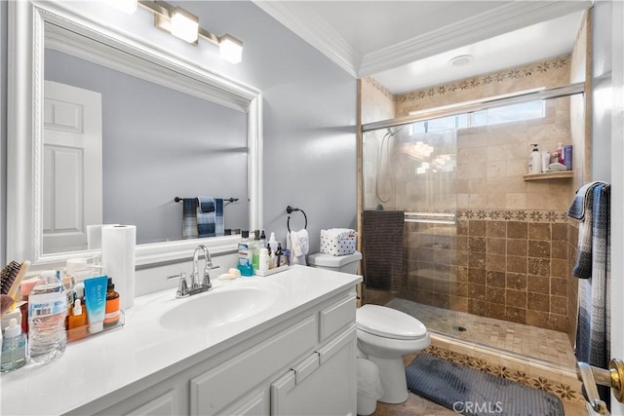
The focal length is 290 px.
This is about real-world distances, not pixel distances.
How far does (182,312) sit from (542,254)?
9.78 feet

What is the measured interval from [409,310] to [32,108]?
2563 millimetres

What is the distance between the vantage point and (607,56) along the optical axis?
135cm

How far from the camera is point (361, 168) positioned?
2623 mm

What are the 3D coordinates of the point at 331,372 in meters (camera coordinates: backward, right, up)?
(-1.22, 0.08, -0.70)

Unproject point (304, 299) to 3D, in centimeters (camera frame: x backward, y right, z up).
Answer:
(-109, -3, -35)

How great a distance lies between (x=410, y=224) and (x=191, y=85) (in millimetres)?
1901

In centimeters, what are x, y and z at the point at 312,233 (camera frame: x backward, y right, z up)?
(-208, 0, -18)

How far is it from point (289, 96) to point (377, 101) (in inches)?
56.0

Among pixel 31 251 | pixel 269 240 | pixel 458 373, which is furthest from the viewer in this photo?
pixel 458 373

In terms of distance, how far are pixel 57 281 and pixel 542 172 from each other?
323 centimetres

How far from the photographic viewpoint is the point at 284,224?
1.85 metres

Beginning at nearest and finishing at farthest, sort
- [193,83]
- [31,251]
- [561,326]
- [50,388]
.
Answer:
[50,388]
[31,251]
[193,83]
[561,326]

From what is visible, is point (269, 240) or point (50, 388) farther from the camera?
point (269, 240)

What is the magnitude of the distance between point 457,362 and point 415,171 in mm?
1482

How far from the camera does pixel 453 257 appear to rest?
7.48 ft

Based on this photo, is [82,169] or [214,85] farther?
[214,85]

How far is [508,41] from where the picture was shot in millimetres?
2174

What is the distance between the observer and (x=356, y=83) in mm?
2635

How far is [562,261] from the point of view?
2508mm

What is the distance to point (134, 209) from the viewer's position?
3.83ft

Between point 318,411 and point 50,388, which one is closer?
point 50,388

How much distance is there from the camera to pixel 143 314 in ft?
3.16
